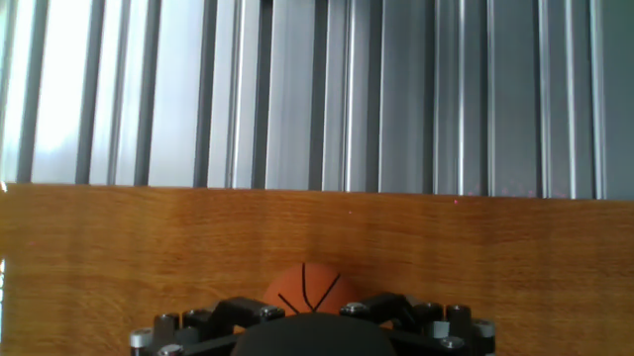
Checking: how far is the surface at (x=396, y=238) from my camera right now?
~302 mm
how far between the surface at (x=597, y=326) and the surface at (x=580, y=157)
~115 mm
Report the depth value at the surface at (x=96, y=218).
~297 mm
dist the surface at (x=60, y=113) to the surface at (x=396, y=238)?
~244 mm
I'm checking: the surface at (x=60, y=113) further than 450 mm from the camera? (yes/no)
no
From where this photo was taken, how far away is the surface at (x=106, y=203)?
~299 mm
